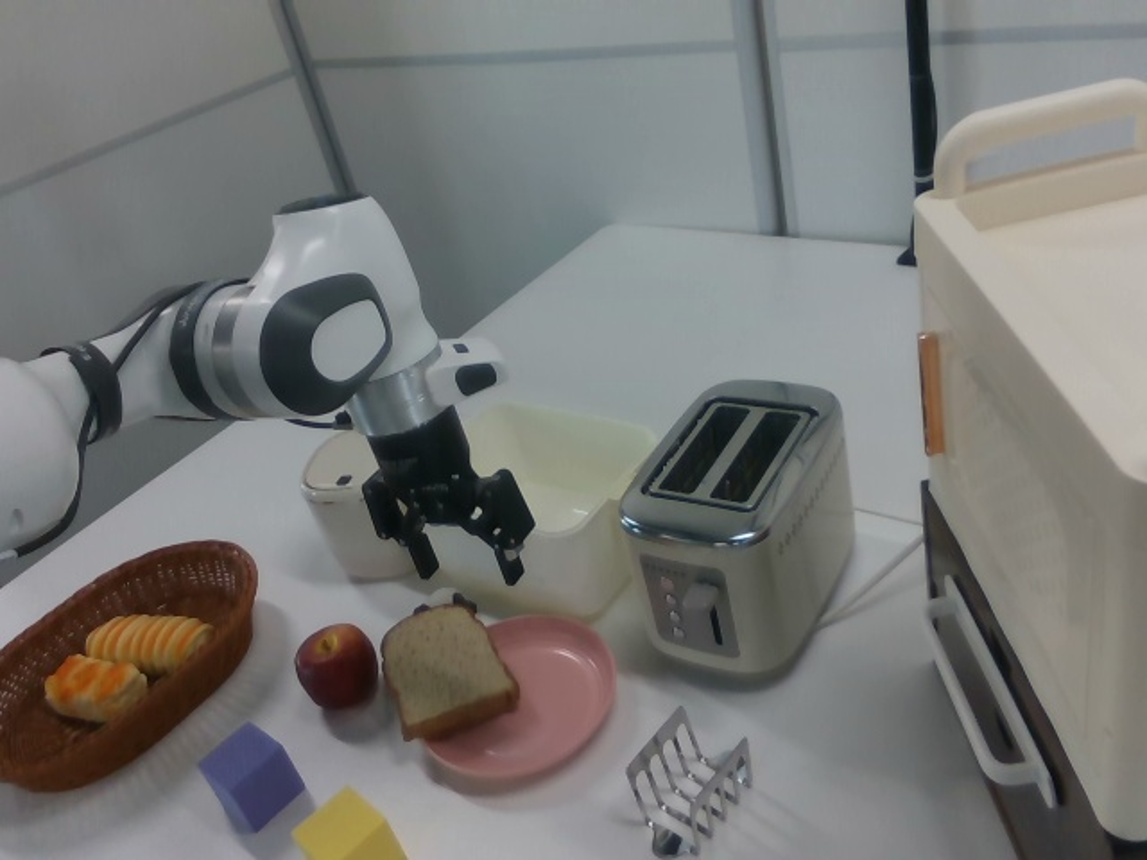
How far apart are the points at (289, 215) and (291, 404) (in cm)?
14.0
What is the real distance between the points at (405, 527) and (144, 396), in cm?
25.4
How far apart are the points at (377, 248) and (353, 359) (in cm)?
9.1
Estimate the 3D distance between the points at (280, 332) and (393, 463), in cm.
17.8
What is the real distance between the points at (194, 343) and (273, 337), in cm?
7.1
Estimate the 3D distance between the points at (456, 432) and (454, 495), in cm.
5.3
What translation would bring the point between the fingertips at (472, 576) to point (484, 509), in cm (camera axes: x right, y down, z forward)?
1.4, -6.1, -3.7
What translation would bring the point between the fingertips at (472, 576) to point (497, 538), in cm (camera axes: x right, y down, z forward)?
2.6, -3.8, -5.7
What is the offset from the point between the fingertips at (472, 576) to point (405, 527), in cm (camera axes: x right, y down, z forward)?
-5.4, -4.4, -2.3
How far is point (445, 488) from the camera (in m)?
0.886
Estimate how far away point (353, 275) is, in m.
0.766
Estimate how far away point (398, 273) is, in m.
0.801
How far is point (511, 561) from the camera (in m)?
0.906
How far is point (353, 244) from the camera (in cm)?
76.9
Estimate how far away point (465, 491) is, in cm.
87.9
